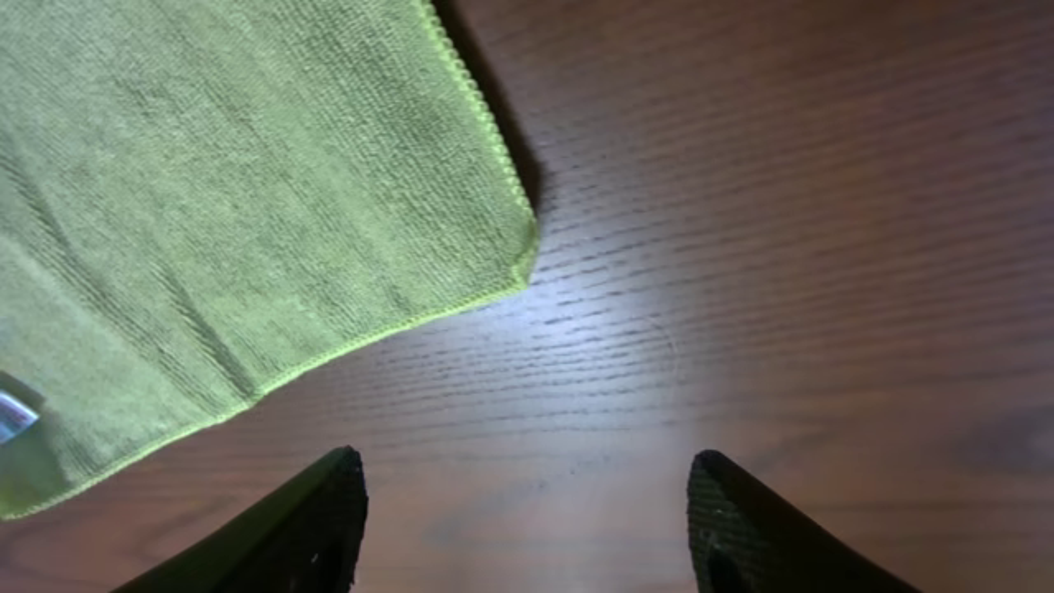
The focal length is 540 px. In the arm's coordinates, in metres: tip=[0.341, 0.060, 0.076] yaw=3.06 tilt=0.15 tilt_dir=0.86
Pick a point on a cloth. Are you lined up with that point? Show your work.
Cloth: pixel (265, 208)
Going straight down, the gripper lands at: (548, 257)
Error right in the picture ≈ -0.092 m
Error up in the picture ≈ 0.013 m
Picture right, in the arm's axes = (cos(yaw), sin(yaw)) = (cos(3.06), sin(3.06)) = (-0.997, 0.082)
Picture up, in the arm's axes = (-sin(yaw), cos(yaw)) = (-0.082, -0.997)
Move = error right · picture right + error up · picture up = -0.092 · (-0.997, 0.082) + 0.013 · (-0.082, -0.997) = (0.091, -0.021) m
Goal = tip + move = (0.341, 0.060) + (0.091, -0.021) = (0.432, 0.039) m
Length of the move = √(0.091² + (-0.021)²) = 0.093 m
Lined up (within 0.02 m)? 0.093 ≥ 0.02, so no
